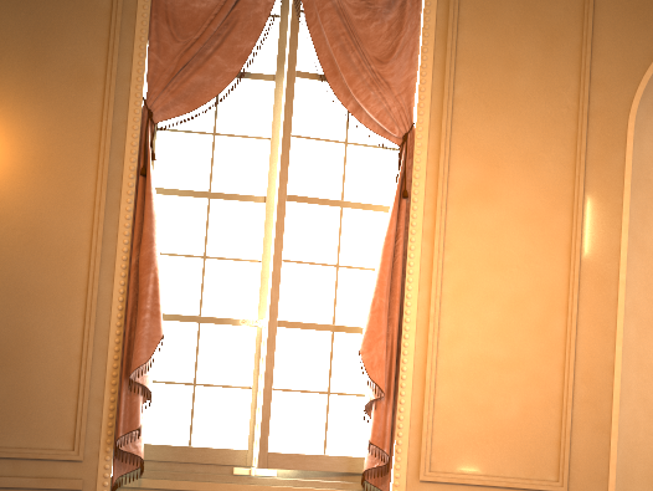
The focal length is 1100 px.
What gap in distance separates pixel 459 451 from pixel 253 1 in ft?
7.83

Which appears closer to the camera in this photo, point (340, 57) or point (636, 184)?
point (636, 184)

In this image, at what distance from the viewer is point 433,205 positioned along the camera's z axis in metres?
5.31

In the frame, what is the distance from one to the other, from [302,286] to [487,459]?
1.24 m

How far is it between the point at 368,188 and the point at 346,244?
306 millimetres

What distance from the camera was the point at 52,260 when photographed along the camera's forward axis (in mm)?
5171

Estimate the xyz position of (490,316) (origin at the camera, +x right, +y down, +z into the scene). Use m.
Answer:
(0.78, 0.33, 5.15)

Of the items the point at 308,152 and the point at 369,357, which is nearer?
the point at 369,357

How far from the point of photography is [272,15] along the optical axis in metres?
5.53

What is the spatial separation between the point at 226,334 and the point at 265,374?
1.01ft

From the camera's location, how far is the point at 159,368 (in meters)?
5.46

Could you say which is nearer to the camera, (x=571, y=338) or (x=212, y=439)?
(x=571, y=338)

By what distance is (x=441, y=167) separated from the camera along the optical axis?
5.31 metres

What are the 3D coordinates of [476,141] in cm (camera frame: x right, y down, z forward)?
(72, -50, 531)

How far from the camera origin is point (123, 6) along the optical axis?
5.41 metres

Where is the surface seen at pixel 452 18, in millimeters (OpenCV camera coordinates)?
(615, -1099, 5410)

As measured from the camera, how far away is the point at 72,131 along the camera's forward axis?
527 centimetres

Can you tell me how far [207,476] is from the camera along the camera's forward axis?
5361mm

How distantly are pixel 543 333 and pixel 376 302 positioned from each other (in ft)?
2.61

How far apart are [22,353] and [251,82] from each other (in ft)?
5.72

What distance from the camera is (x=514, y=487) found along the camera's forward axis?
499cm
